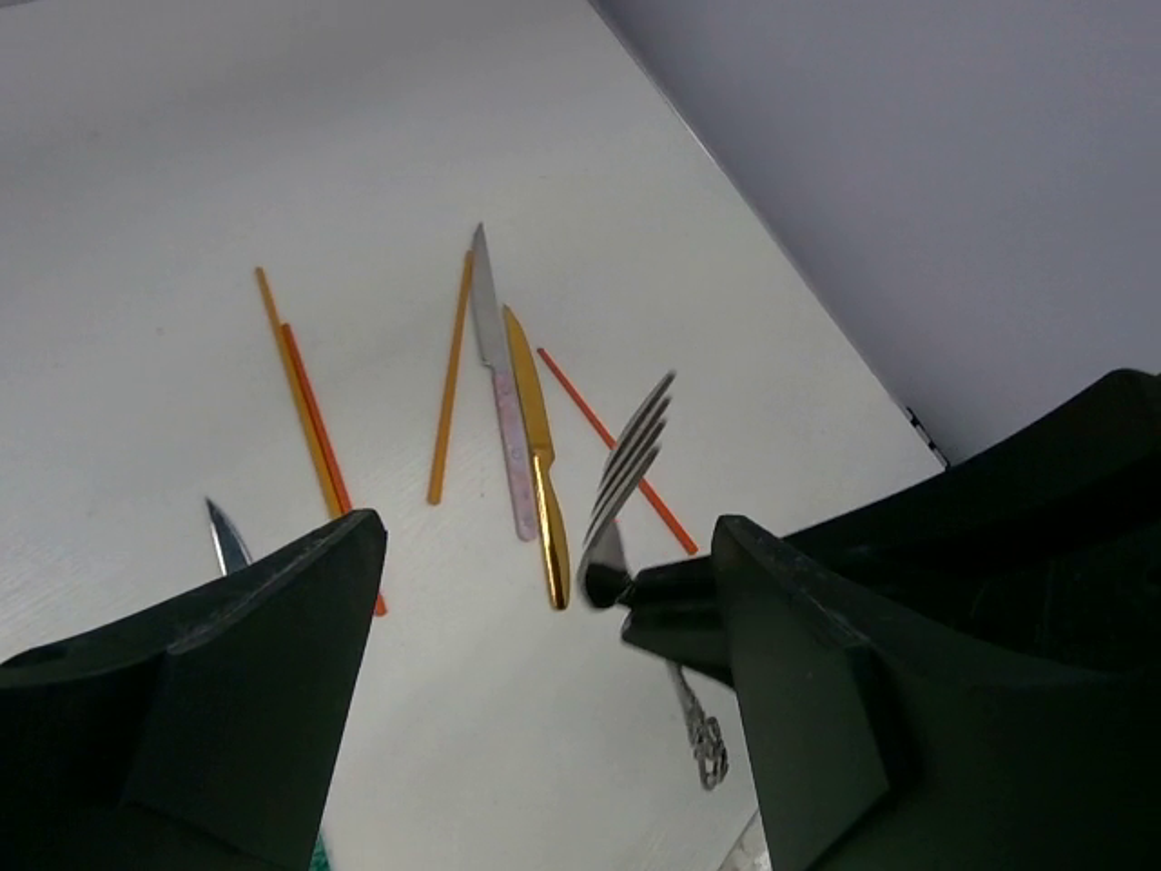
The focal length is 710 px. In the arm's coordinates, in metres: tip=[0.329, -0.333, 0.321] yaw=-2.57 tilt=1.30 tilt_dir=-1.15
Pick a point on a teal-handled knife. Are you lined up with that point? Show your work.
Teal-handled knife: at (227, 543)
Going straight down, the gripper lands at: (323, 651)
Gap right in the picture ≈ -0.059 m
Gap up in the picture ≈ 0.055 m
Picture right, in the arm's axes = (cos(yaw), sin(yaw)) = (cos(-2.57), sin(-2.57)) = (-0.841, -0.541)
Picture up, in the arm's axes = (-sin(yaw), cos(yaw)) = (0.541, -0.841)
Move = gap right × picture right + gap up × picture up = -0.059 × (-0.841, -0.541) + 0.055 × (0.541, -0.841) = (0.079, -0.014) m
New position = tip + move = (0.329, -0.333) + (0.079, -0.014) = (0.408, -0.347) m
Length of the move = √(0.079² + (-0.014)²) = 0.080 m
Lined up (within 0.02 m)? 0.080 ≥ 0.02, so no
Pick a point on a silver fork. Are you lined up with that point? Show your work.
Silver fork: at (603, 570)
Going straight down, the gripper lands at: (323, 651)
Gap right in the picture ≈ 0.021 m
Gap up in the picture ≈ -0.004 m
Picture right, in the arm's axes = (cos(yaw), sin(yaw)) = (cos(-2.57), sin(-2.57)) = (-0.841, -0.541)
Picture up, in the arm's axes = (-sin(yaw), cos(yaw)) = (0.541, -0.841)
Move = gap right × picture right + gap up × picture up = 0.021 × (-0.841, -0.541) + (-0.004) × (0.541, -0.841) = (-0.020, -0.008) m
New position = tip + move = (0.329, -0.333) + (-0.020, -0.008) = (0.309, -0.341) m
Length of the move = √((-0.020)² + (-0.008)²) = 0.022 m
Lined up (within 0.02 m)? 0.022 ≥ 0.02, so no
